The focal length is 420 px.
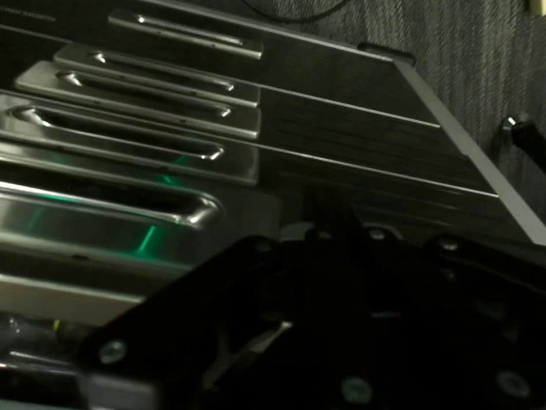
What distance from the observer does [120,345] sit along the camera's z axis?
0.083 metres

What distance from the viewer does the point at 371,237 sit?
13.0 centimetres

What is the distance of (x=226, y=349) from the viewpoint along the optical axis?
11.2 centimetres

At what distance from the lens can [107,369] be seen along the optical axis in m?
0.077

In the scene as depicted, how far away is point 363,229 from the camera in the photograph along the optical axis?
13.6cm

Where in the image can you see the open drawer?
(11, 293)

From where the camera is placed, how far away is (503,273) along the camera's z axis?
110 millimetres

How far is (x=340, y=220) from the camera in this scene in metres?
0.148

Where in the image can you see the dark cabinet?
(363, 131)

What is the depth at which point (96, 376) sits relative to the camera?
0.247 feet
